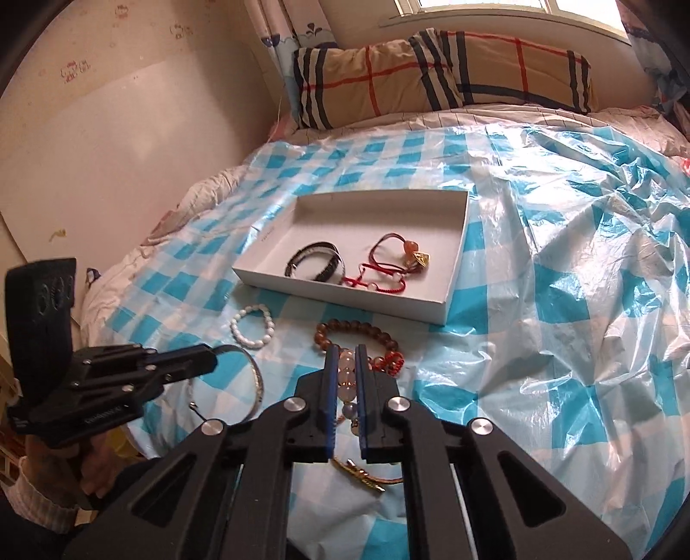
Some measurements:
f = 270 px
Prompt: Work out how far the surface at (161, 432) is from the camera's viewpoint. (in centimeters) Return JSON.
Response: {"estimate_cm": 21.8}

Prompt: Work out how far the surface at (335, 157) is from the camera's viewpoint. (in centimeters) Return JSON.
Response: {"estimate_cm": 70.7}

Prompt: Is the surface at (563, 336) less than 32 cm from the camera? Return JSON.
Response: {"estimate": true}

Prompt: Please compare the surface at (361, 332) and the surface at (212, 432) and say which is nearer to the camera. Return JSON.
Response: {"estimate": "surface at (212, 432)"}

